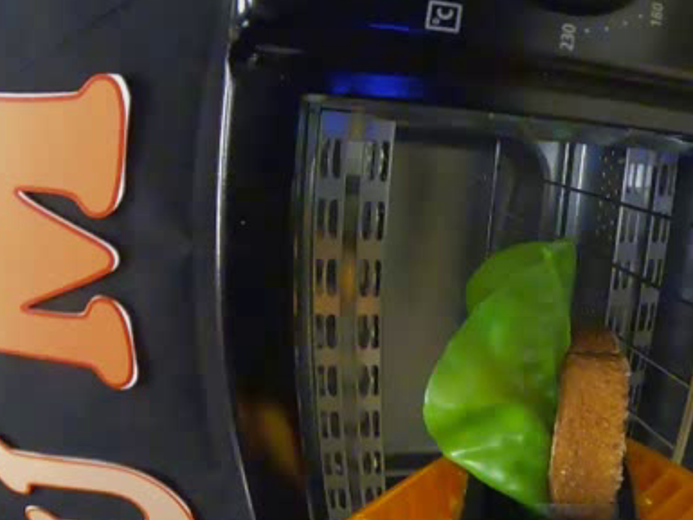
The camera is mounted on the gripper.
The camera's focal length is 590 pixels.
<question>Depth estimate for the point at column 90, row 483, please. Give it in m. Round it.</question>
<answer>0.66 meters</answer>
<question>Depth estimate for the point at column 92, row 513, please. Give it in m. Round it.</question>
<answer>0.68 meters</answer>
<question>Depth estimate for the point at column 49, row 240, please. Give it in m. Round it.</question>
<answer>0.56 meters</answer>
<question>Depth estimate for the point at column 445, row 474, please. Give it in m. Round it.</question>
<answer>0.12 meters</answer>
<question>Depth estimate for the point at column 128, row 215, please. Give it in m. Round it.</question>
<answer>0.57 meters</answer>
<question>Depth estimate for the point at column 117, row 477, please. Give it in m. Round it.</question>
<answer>0.66 meters</answer>
